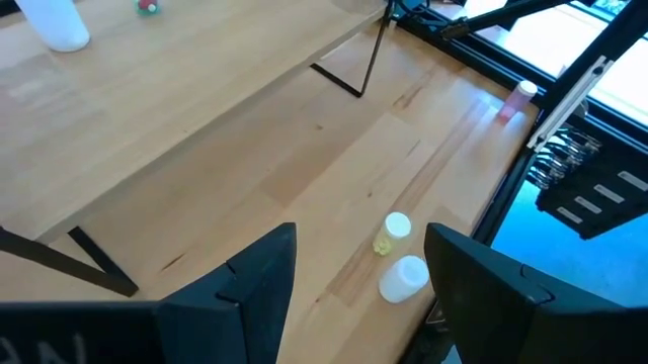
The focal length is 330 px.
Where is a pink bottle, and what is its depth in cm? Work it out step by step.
Location: (524, 91)
Endpoints: (502, 119), (531, 83)
Span in the image = sqrt((531 - 502)^2 + (119 - 83)^2) = 46 px
True span ≈ 6.6 cm
Distance = focal length * true span / span in the image = 330 * 6.6 / 46 = 47.3 cm
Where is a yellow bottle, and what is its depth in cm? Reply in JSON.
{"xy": [395, 232], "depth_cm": 32.1}
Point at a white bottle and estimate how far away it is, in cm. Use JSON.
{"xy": [53, 16], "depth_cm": 24.6}
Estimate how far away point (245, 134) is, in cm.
43.2
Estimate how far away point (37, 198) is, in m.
0.201
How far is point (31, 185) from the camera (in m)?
0.204
